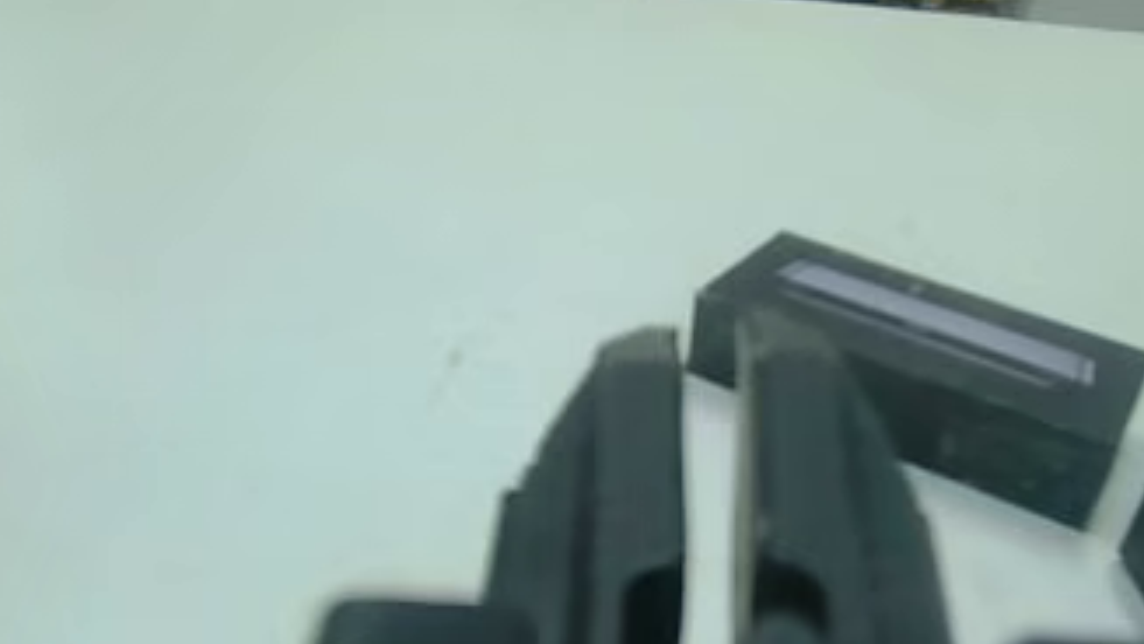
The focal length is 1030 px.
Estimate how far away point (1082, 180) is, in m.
0.457
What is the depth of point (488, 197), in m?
0.378
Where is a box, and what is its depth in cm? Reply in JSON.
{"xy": [998, 397], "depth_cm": 24.7}
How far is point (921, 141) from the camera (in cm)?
46.9
